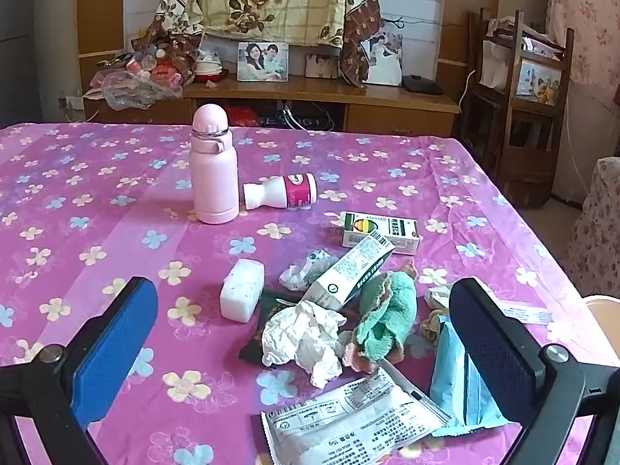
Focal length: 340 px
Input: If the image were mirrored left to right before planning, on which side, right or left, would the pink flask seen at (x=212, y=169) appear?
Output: right
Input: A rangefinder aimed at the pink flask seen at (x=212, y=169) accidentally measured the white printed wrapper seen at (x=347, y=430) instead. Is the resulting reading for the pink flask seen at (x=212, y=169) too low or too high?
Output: too low
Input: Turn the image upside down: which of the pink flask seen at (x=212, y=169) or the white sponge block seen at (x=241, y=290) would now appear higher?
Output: the white sponge block
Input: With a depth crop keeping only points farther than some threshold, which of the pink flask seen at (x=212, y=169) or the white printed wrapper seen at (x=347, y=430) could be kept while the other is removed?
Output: the pink flask
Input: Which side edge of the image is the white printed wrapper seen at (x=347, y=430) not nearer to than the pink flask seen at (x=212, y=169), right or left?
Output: left
